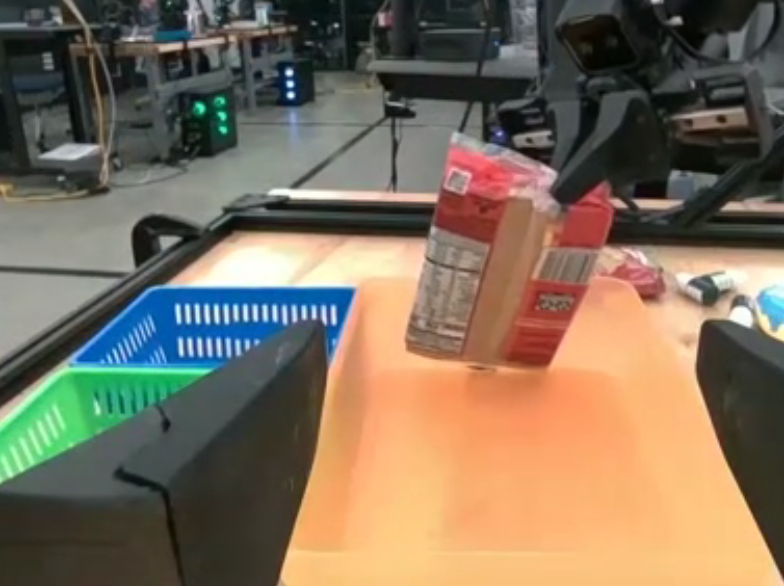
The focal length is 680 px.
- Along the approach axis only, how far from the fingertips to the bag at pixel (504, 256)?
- 9.7 in
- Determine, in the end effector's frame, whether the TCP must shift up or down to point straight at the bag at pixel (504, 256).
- down
